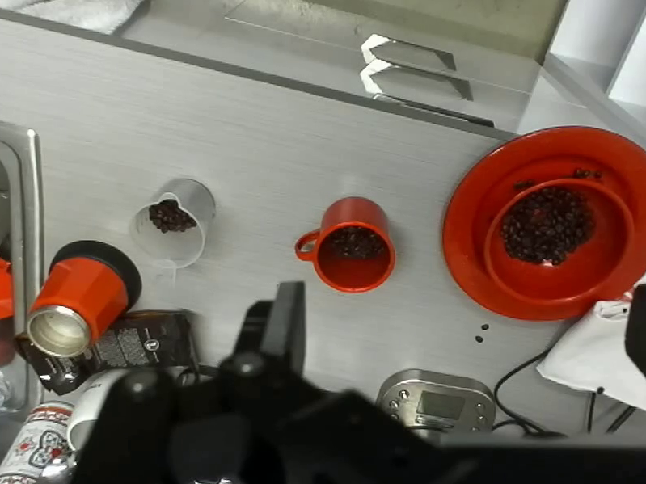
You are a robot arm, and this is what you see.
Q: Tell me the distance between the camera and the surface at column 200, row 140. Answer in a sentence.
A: The surface at column 200, row 140 lies at roughly 67.4 centimeters from the camera.
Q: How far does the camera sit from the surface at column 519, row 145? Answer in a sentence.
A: From where the picture was taken, the surface at column 519, row 145 is about 64.1 centimeters away.
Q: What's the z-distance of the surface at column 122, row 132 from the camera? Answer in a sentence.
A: The surface at column 122, row 132 lies at roughly 67.5 centimeters from the camera.
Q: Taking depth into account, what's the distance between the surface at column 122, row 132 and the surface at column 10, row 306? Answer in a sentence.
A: The actual distance between the surface at column 122, row 132 and the surface at column 10, row 306 is close to 37.3 centimeters.
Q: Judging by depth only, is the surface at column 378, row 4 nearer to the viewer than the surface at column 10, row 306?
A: No.
